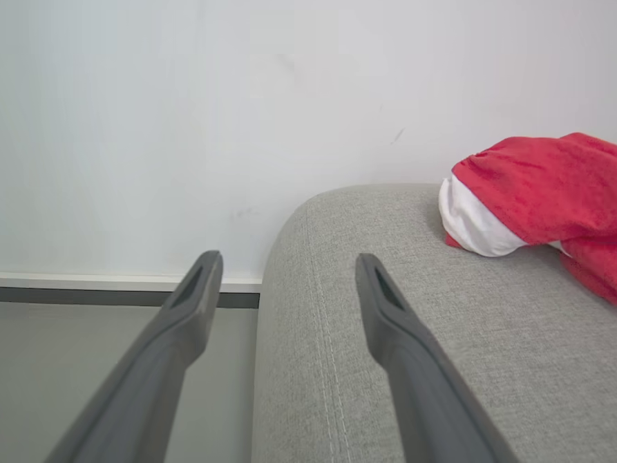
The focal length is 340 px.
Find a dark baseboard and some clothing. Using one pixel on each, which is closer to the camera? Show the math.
Dark baseboard: at (142, 298), depth ≈ 62.7 cm
Clothing: at (578, 192), depth ≈ 19.6 cm
Depths: 19.6 < 62.7
Answer: clothing
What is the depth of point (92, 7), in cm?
37.5
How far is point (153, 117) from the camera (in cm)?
44.9
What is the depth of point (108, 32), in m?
0.390
